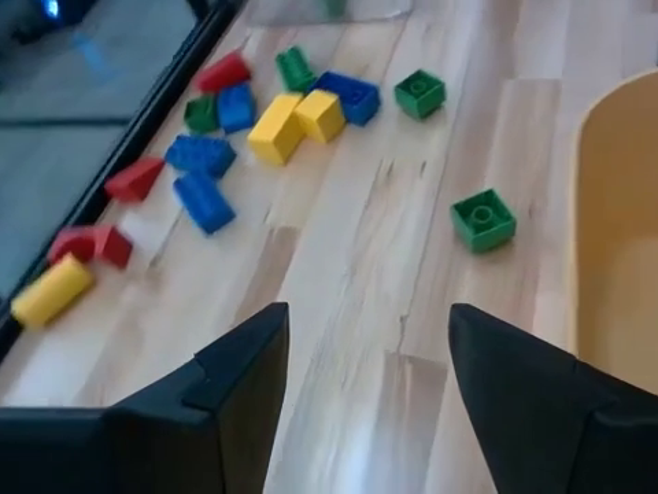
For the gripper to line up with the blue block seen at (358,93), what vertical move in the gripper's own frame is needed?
Up 5.2 cm
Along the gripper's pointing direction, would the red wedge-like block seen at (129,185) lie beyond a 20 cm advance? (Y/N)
Y
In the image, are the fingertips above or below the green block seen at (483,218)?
Below
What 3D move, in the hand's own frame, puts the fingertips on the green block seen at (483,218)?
Right 9.3 cm, down 2.7 cm and forward 19.3 cm
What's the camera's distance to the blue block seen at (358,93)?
Around 39.7 cm
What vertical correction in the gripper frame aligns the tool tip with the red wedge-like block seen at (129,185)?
Down 3.0 cm
